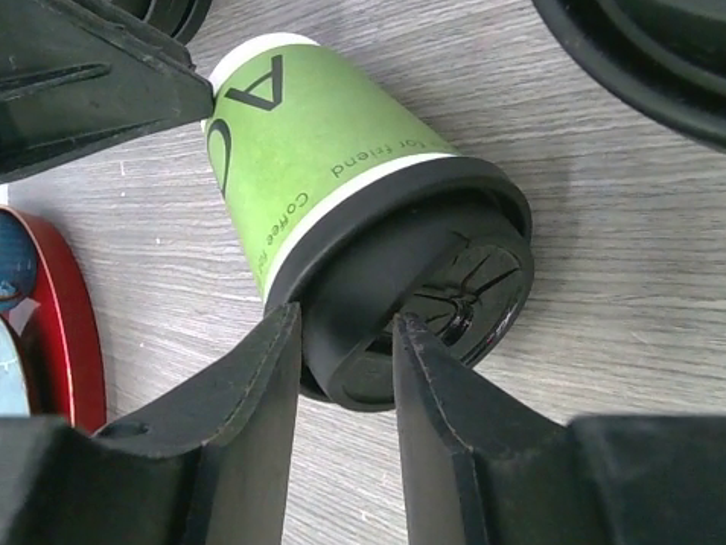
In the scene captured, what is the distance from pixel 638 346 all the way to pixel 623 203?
4.3cm

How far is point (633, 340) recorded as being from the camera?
0.586 ft

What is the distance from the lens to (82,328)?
428mm

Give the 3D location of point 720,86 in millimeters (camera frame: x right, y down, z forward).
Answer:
(38, -20, 63)

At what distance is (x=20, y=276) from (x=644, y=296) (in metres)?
0.484

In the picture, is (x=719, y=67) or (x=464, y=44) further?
(x=464, y=44)

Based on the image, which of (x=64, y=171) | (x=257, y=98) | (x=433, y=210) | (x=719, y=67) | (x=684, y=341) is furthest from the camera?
(x=64, y=171)

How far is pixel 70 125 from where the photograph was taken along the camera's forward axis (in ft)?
0.610

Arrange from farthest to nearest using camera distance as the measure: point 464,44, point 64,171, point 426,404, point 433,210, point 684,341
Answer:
point 64,171
point 464,44
point 684,341
point 433,210
point 426,404

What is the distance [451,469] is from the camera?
6.2 cm

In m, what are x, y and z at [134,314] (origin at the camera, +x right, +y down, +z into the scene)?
(-0.153, 0.028, 0.396)

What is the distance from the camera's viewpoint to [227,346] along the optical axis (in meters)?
0.324

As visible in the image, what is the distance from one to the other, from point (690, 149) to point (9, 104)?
19.8cm

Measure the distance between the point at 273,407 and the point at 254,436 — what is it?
1.8 centimetres

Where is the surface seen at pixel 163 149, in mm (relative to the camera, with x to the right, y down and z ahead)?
(-121, -75, 359)

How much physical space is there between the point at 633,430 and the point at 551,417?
174mm

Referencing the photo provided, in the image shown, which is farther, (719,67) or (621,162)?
(621,162)

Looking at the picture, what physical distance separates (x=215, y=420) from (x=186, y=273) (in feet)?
0.922

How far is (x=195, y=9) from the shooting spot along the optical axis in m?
0.315

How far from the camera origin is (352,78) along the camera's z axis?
191 mm

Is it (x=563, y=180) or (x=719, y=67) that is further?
(x=563, y=180)

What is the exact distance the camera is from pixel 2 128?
0.177m

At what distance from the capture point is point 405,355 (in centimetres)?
11.5
